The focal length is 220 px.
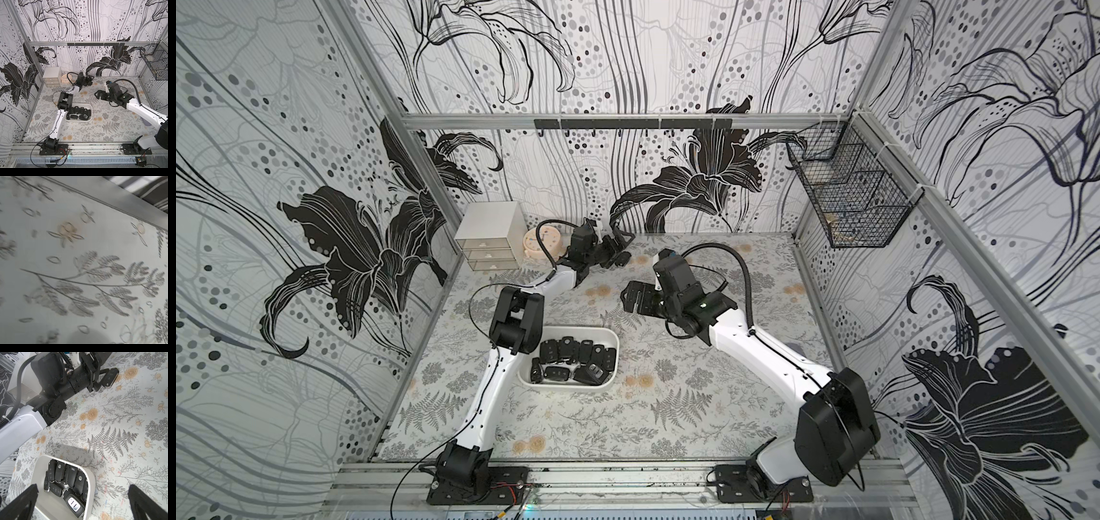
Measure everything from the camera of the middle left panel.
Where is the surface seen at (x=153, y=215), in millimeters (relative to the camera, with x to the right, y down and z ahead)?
(67, -42, 212)

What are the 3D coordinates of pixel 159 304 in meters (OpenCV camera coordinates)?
(0.063, 0.037, 0.183)

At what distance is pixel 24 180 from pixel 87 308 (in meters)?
0.071

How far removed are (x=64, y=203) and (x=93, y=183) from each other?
4.2 cm

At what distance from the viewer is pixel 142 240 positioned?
0.183 meters

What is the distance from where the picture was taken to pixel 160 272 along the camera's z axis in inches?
7.56

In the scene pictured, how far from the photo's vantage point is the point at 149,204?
21.3 centimetres

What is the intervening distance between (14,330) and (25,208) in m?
0.053

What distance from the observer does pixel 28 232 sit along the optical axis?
0.123 m

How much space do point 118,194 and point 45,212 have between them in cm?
7.7

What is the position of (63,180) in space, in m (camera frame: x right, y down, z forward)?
(-0.011, -0.047, 0.150)

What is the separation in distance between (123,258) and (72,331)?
0.061 meters

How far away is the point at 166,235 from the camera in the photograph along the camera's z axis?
0.690ft

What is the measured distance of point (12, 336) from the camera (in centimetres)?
11.1

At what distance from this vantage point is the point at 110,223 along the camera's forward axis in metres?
0.162

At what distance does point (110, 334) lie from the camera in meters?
0.143

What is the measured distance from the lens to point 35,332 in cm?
11.6

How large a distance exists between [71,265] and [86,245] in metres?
0.017
